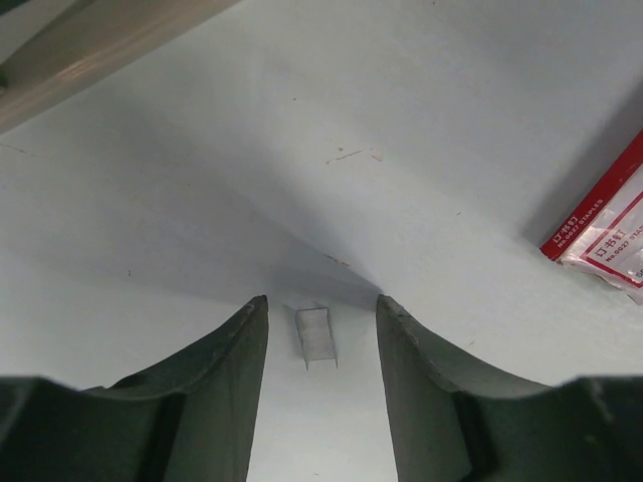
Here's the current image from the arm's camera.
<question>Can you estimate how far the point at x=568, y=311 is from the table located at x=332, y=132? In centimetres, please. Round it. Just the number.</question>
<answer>11</answer>
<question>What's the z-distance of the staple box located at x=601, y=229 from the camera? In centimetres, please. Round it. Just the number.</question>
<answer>12</answer>
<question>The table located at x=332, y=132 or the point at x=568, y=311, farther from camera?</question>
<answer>point at x=568, y=311</answer>
